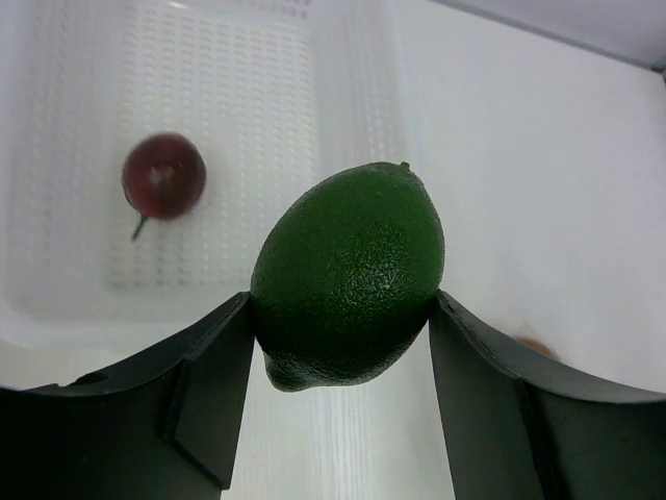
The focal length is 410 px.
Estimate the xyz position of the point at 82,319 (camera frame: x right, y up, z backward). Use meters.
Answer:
(-0.185, -0.049, -0.291)

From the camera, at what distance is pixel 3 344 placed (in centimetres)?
27.1

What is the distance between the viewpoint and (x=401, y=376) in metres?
0.367

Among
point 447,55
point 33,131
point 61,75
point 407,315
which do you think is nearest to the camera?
point 407,315

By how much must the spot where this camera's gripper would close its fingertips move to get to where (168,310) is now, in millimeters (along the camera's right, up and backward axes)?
(-132, -27, -162)

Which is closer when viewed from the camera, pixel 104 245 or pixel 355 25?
pixel 104 245

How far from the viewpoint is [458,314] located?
0.119 metres

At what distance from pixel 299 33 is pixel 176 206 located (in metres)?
0.238

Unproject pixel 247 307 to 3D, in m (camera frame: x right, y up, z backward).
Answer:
(-0.030, -0.019, -0.133)

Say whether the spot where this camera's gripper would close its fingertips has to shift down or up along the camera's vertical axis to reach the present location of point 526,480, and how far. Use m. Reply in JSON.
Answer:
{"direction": "down", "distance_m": 0.021}

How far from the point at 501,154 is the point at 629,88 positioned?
316 millimetres

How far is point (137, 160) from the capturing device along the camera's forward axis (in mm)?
281

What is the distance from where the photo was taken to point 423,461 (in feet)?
1.164

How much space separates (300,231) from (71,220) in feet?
0.779

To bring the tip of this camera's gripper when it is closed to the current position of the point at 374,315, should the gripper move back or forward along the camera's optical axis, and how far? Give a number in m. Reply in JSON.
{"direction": "back", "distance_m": 0.027}

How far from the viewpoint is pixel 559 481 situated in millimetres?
62

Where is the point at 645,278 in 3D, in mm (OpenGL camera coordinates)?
(397, -36, -519)

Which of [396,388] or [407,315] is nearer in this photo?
[407,315]

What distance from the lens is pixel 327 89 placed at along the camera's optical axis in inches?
15.89

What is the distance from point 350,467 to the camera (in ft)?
1.089

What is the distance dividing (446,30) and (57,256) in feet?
1.593

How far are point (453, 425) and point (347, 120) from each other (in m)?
0.326

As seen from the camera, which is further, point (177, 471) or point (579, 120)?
point (579, 120)

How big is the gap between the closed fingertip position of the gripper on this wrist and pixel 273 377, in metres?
0.037

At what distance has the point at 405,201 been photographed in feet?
0.441

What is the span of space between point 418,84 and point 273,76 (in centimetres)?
17.1

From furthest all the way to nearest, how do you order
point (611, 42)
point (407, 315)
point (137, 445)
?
point (611, 42)
point (407, 315)
point (137, 445)
